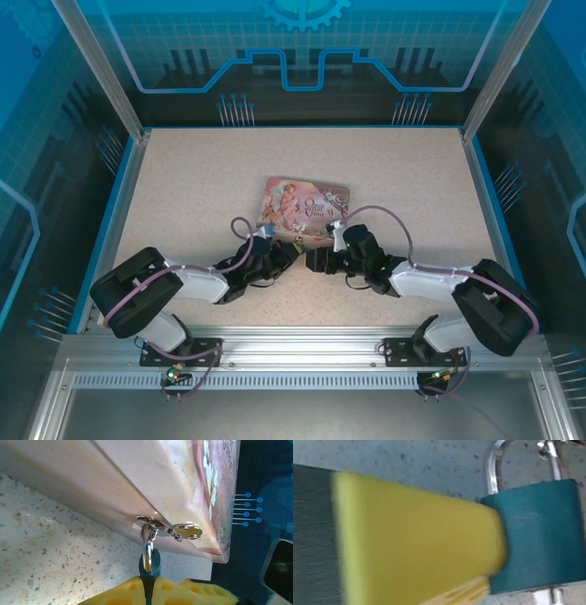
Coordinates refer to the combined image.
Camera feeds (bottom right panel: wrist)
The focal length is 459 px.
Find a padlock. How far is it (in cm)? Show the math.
Pixel: (538, 535)
Edge pixels: (499, 512), (579, 503)
Size in the image = sqrt((579 - 499)^2 + (512 - 503)^2) = 81 px
Actual size: about 1.9 cm
Distance from the camera = focal length * actual size / size in the image = 459 * 1.9 / 81 = 10.8 cm
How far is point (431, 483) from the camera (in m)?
0.239
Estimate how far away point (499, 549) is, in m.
0.107
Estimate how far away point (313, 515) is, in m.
0.096
